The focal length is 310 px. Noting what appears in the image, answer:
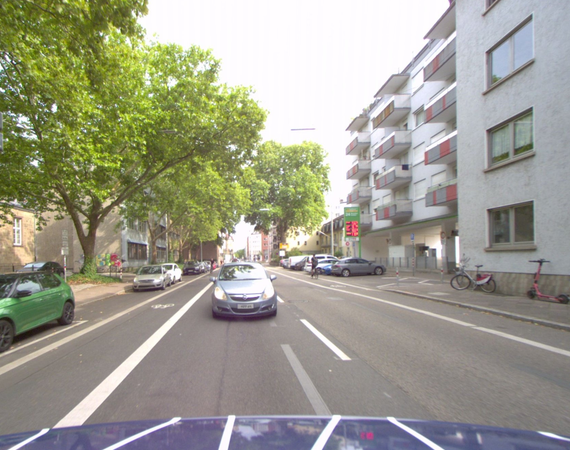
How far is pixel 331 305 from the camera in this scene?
1047 centimetres

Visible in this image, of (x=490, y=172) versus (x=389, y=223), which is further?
(x=389, y=223)

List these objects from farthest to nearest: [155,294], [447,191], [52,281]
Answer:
[447,191]
[155,294]
[52,281]

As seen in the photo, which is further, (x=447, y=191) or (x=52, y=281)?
(x=447, y=191)

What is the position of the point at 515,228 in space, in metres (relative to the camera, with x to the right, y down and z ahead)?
(8.91, 0.27, 14.23)

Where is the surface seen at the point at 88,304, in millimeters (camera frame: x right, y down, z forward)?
(-8326, 3309, 11651)

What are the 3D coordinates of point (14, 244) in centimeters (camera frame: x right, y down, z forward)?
(-2905, 187, 2887)

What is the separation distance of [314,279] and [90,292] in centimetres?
1488

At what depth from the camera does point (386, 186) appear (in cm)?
2963

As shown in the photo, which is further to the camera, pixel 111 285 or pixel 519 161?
pixel 111 285

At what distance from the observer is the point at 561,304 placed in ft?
31.9

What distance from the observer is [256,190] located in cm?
6585

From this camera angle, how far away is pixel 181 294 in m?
14.4

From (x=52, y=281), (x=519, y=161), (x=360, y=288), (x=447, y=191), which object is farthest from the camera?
(x=447, y=191)

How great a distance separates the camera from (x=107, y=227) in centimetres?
3395

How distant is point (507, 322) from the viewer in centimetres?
871

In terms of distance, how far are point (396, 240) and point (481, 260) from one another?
19.9m

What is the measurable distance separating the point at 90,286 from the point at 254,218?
2102 inches

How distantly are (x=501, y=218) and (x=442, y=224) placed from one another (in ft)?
41.1

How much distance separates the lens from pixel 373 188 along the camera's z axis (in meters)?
35.0

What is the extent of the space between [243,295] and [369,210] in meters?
30.7

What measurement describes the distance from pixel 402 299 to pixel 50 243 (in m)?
38.0

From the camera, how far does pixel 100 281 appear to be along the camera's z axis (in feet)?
57.3
